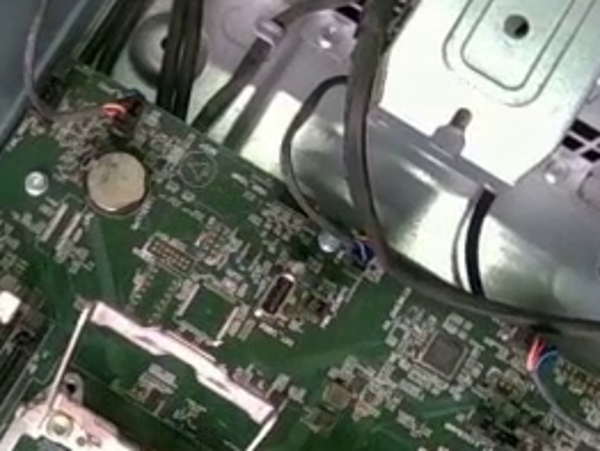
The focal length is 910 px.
Query: The spot at (523, 149) vs the green motherboard at (468, 404), which is nearer the lens?
Result: the spot at (523, 149)
Query: Tell me how far into the scene the cpu cover at (179, 355) sits, measured from the camera.
Result: 29.5 cm
Query: Distance of the green motherboard at (468, 404) relative to the cpu cover at (179, 355)?
Result: 9.7 cm
Query: Is the separation between the spot at (264, 37) and the camera under 20 cm?
Result: nope
